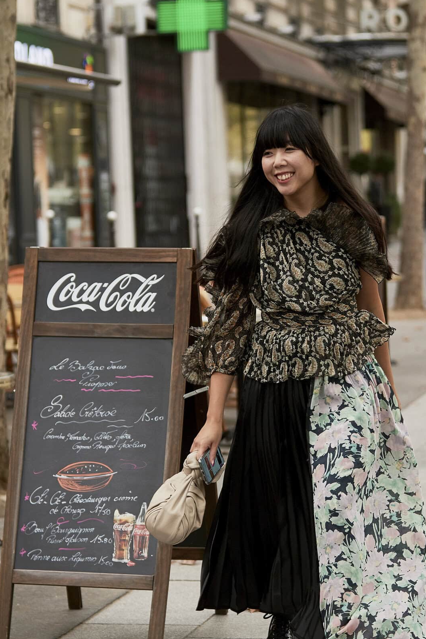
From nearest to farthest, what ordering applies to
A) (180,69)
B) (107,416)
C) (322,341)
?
(322,341)
(107,416)
(180,69)

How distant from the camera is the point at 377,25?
108 ft

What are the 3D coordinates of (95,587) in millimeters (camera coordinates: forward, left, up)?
(5047, 412, -935)

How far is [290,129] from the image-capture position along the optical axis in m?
4.41

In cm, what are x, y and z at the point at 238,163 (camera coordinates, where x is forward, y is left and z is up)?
(2814, -49, 300)

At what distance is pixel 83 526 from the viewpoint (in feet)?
16.8

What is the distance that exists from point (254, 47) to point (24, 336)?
22.0m

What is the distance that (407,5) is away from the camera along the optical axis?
19438mm

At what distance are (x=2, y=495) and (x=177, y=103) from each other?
18364 millimetres

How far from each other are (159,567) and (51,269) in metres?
1.18

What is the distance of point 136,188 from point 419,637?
761 inches

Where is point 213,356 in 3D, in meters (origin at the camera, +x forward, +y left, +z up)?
(4.61, 0.00, -0.12)

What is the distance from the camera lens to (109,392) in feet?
17.1

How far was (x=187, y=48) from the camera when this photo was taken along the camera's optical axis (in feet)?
76.8

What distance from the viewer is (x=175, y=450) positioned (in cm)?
505

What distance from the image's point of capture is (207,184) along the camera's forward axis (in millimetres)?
25804

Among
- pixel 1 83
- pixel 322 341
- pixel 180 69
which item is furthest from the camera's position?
pixel 180 69

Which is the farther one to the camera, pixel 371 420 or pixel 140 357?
pixel 140 357

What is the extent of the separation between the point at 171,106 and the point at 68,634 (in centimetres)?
2044

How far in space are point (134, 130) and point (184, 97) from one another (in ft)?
8.96

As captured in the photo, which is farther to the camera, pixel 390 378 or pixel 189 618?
pixel 189 618

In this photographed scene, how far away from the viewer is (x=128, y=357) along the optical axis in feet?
17.1
